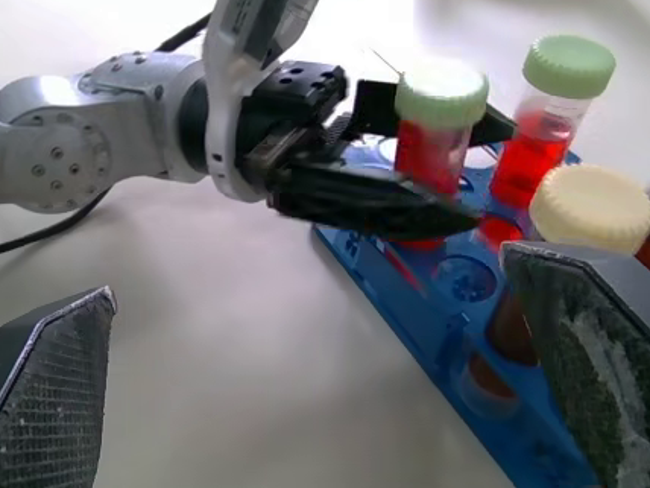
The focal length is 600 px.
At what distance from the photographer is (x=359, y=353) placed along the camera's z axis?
0.29 metres

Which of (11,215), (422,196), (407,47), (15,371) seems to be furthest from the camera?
(407,47)

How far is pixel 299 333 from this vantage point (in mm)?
290

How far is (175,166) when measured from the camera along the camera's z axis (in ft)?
0.92

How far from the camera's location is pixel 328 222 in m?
0.25

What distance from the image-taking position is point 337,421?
259 millimetres

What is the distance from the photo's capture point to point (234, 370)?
0.883 ft

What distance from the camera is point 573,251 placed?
0.295ft

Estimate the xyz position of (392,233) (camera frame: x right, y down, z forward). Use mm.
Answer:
(27, -4, 246)

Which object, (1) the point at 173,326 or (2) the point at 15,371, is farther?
(1) the point at 173,326

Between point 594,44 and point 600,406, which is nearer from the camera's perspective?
point 600,406

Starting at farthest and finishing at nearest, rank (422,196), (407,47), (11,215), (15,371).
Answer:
1. (407,47)
2. (11,215)
3. (422,196)
4. (15,371)

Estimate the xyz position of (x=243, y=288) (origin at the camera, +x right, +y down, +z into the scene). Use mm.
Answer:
(-42, 23, 305)

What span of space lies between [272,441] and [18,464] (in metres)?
0.20

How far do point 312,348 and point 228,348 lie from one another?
0.04 m

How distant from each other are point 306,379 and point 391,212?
87 mm

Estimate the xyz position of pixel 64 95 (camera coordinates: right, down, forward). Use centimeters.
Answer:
(-11.4, -6.5, 25.4)

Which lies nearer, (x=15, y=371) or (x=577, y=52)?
(x=15, y=371)

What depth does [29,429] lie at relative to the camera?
0.214 feet

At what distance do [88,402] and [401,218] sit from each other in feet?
0.57

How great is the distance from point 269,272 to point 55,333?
0.784 feet

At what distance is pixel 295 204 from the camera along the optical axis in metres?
0.25

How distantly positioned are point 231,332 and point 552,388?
208mm
